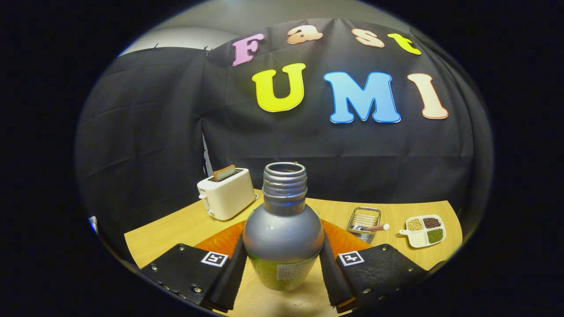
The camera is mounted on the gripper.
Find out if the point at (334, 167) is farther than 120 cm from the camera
no

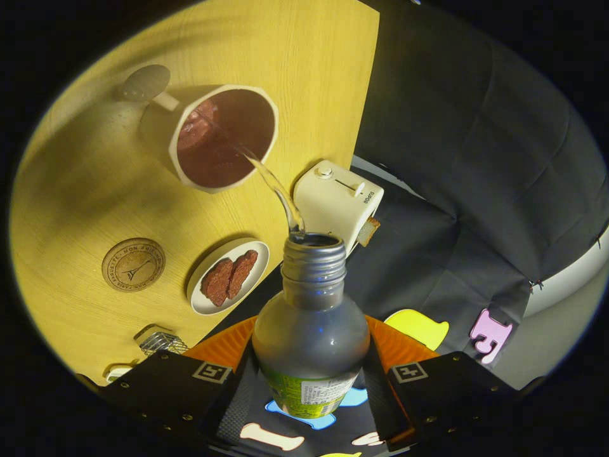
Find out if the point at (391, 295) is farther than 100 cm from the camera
no

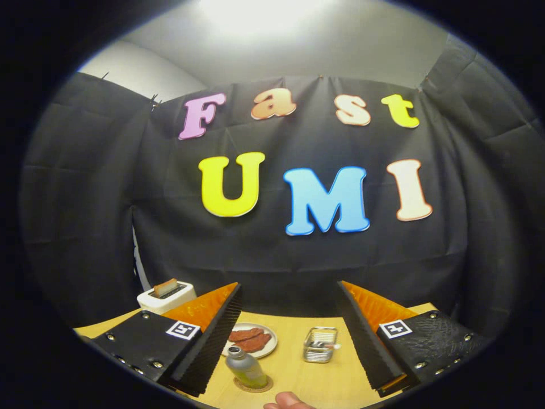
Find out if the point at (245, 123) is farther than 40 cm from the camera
yes

